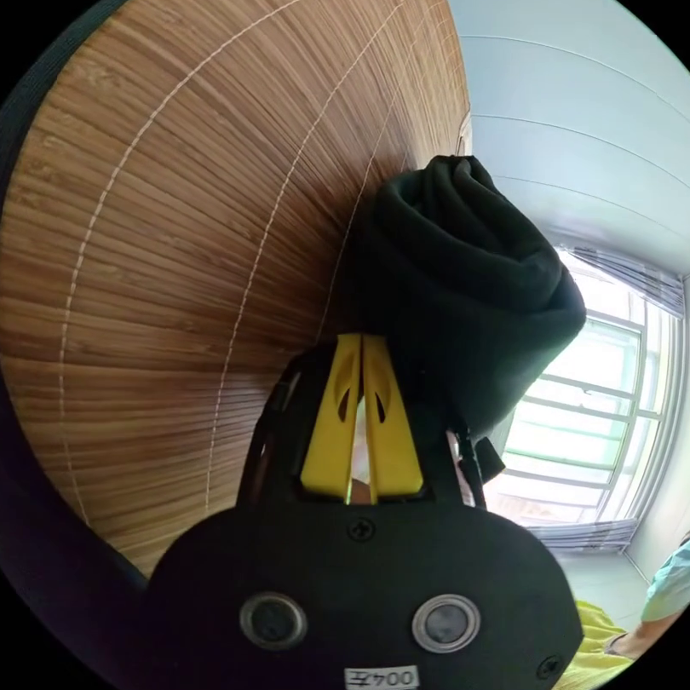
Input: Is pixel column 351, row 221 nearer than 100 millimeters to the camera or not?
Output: No
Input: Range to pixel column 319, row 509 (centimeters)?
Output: Estimated at 5.0 centimeters.
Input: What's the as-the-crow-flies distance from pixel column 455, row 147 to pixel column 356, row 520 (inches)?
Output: Somewhere around 36.7 inches.
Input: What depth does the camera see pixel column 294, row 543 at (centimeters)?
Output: The depth is 4.3 centimeters.
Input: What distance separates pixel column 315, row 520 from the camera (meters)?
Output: It's about 0.048 meters away.
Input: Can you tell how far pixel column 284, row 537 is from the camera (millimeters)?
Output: I'd say 45 millimeters.
